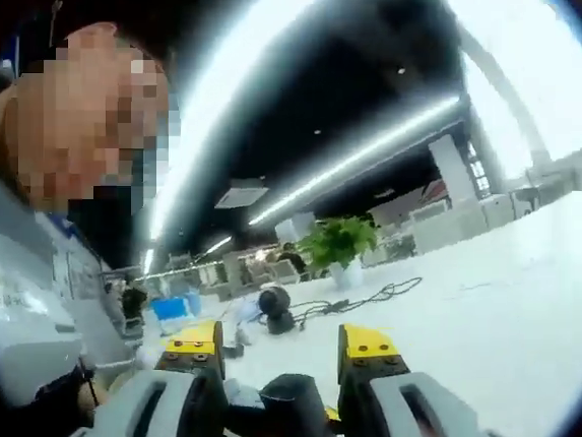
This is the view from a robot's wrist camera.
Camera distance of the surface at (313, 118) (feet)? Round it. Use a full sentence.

The photo places the surface at (313, 118) at a depth of 9 feet.

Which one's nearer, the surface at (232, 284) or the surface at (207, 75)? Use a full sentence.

From the camera's viewpoint, the closer of the surface at (232, 284) and the surface at (207, 75) is the surface at (207, 75).

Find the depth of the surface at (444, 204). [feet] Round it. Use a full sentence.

In camera coordinates, the surface at (444, 204) has a depth of 6 feet.

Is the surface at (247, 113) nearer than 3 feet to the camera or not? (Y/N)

N

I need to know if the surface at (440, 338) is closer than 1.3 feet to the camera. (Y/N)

Y

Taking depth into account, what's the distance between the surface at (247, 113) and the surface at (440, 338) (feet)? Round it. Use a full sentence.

From the surface at (247, 113) to the surface at (440, 338) it is 9 feet.

